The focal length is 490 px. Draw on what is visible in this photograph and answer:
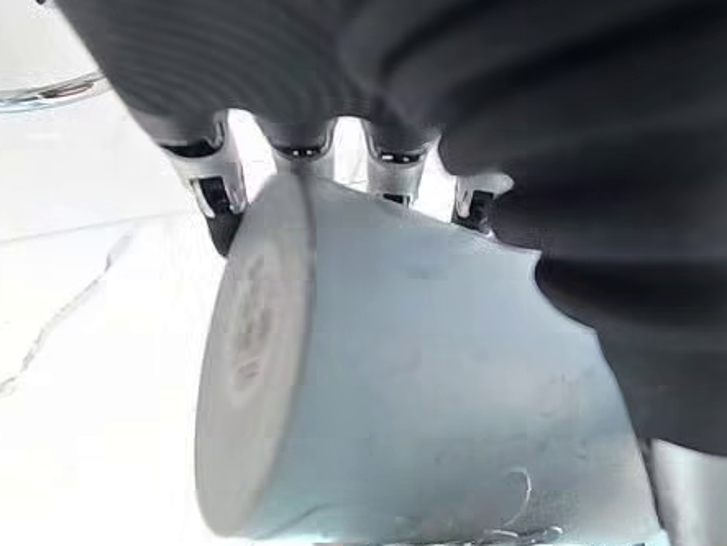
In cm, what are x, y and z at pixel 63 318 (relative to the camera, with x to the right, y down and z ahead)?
(-34.9, 5.8, 64.3)

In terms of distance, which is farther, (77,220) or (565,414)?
(77,220)

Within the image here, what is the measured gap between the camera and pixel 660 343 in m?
0.054

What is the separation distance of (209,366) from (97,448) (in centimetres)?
62.6

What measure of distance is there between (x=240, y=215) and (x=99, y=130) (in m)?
0.584

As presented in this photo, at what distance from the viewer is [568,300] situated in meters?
0.063

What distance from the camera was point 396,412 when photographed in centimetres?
9.3

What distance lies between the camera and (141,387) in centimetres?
69.5

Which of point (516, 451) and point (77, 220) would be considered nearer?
point (516, 451)

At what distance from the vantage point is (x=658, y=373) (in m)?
0.056

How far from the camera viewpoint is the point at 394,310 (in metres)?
0.094

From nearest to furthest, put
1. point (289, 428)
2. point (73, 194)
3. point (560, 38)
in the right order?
point (560, 38)
point (289, 428)
point (73, 194)

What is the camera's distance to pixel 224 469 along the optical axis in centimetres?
11.5

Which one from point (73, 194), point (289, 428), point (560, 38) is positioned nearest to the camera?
point (560, 38)

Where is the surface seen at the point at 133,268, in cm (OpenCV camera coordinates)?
(-28.5, -0.3, 68.2)

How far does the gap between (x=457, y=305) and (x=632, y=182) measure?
50 mm

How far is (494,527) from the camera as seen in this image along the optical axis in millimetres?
103

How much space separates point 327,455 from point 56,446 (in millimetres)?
683

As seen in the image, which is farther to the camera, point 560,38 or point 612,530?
point 612,530

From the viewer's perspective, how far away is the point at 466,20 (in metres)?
0.052

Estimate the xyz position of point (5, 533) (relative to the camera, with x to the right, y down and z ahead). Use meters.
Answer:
(-0.414, 0.307, 0.618)

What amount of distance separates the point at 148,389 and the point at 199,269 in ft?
0.569

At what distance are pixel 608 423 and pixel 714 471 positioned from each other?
48 millimetres
